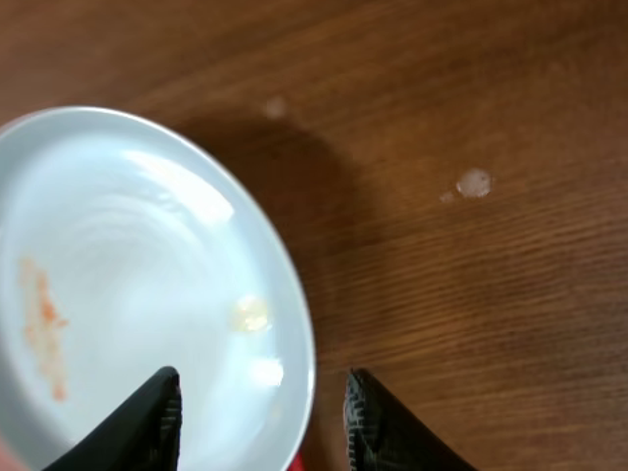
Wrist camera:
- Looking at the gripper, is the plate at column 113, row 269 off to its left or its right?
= left
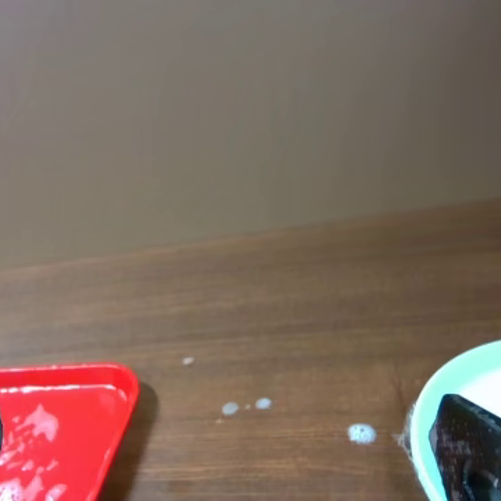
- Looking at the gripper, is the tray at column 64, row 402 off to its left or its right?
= left
